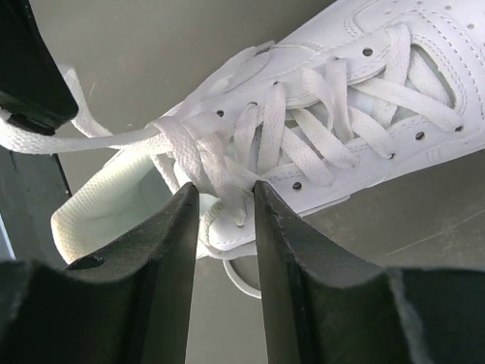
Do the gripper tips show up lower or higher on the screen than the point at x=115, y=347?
higher
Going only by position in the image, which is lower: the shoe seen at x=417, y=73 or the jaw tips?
the jaw tips
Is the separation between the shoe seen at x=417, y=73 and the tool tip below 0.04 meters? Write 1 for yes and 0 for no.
0
